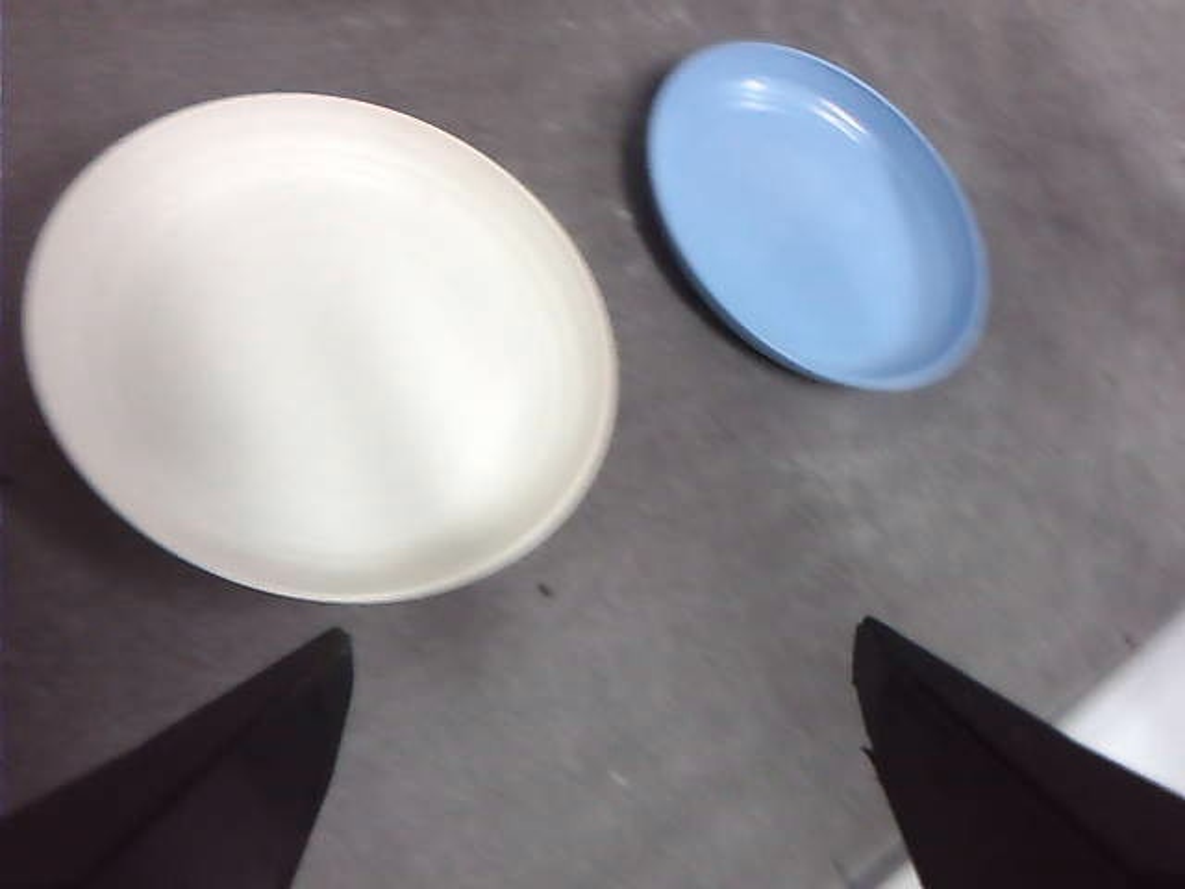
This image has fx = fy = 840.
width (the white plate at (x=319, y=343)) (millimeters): 207
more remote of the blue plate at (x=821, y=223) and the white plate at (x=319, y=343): blue plate
